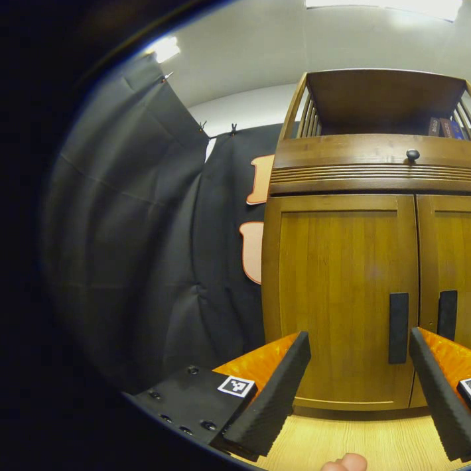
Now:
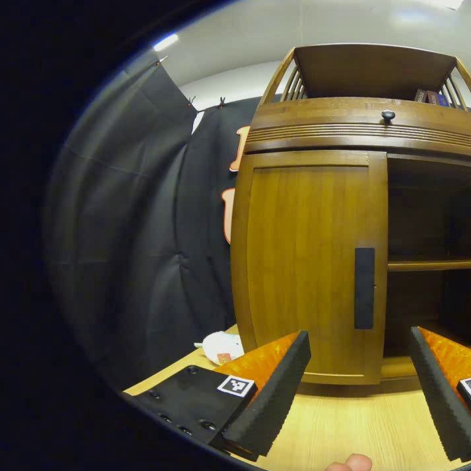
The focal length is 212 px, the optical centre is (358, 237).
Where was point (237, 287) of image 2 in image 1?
[270, 330]
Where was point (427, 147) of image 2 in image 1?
[452, 187]
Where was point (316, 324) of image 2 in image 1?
[349, 360]
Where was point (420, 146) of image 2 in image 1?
[445, 186]
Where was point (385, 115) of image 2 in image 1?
[409, 155]
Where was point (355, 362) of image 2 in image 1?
[386, 391]
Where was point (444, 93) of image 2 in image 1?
[456, 118]
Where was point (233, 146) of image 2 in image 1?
[249, 178]
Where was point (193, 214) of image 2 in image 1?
[210, 245]
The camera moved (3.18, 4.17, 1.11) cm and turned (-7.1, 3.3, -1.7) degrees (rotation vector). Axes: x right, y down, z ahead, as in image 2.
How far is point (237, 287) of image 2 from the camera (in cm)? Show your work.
Match in image 1: (270, 330)
Lens distortion: too large to triangulate
Depth ≈ 32.3 cm
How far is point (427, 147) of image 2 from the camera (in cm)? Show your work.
Match in image 1: (452, 187)
Lens distortion: too large to triangulate
Depth ≈ 34.3 cm
